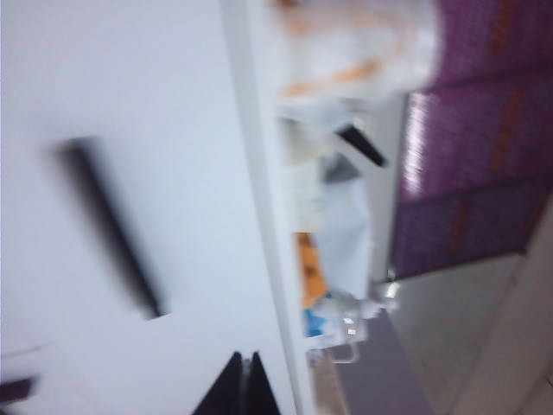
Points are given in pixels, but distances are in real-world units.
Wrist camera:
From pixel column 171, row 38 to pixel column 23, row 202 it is 12.8 centimetres.
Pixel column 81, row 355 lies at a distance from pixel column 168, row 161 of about 18.7 centimetres.
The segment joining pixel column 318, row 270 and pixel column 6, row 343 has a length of 31.0 centimetres.
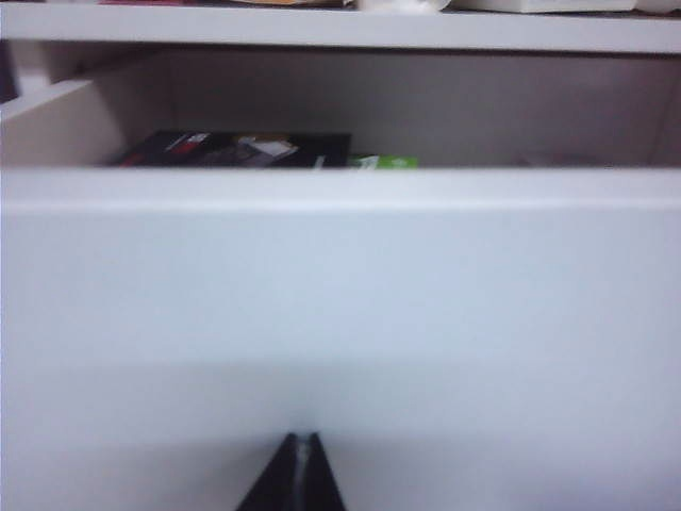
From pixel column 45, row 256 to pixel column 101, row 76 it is 28.3 centimetres.
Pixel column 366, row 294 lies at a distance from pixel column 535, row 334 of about 3.4 centimetres.
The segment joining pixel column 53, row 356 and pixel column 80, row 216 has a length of 2.8 centimetres.
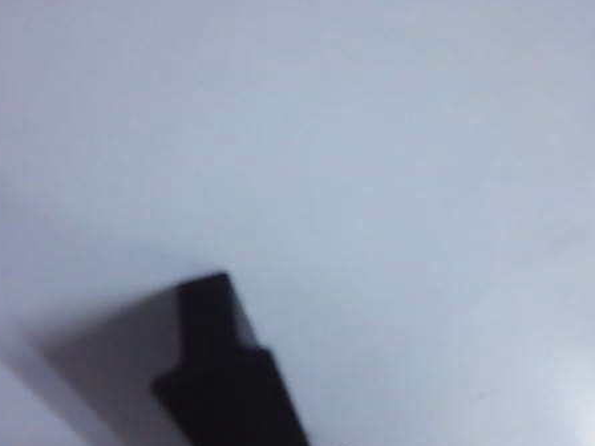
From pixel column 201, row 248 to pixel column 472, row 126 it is 3.8 centimetres.
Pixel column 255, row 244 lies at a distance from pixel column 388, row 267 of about 2.1 centimetres.
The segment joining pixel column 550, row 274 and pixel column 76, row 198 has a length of 7.3 centimetres.
